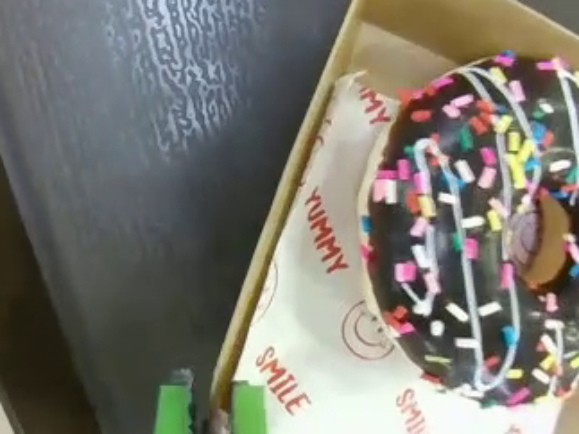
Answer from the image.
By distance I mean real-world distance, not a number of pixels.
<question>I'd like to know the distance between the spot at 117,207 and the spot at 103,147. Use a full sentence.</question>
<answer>In the real scene, the spot at 117,207 and the spot at 103,147 are separated by 3.9 cm, point to point.</answer>
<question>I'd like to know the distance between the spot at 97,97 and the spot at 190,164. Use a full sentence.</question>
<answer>In the real scene, the spot at 97,97 and the spot at 190,164 are separated by 7.0 cm, point to point.</answer>
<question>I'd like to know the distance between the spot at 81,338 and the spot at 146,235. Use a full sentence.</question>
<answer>In the real scene, the spot at 81,338 and the spot at 146,235 are separated by 8.7 cm, point to point.</answer>
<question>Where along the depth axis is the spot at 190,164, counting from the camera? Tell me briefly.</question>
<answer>The scene depth at the spot at 190,164 is 39.5 cm.</answer>
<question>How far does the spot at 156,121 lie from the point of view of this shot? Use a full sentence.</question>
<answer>The range from the camera to the spot at 156,121 is 38.6 cm.</answer>
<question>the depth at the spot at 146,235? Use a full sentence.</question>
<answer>Seen from the camera, the spot at 146,235 lies at a depth of 40.5 cm.</answer>
